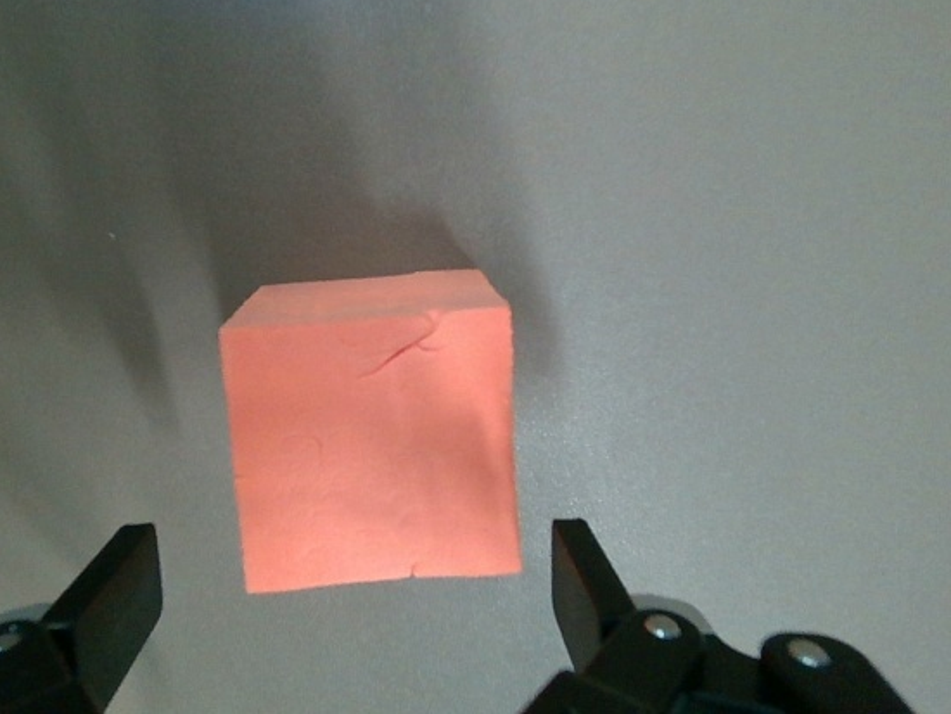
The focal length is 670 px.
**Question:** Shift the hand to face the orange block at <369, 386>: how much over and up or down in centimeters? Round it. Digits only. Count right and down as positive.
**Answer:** 0, -4

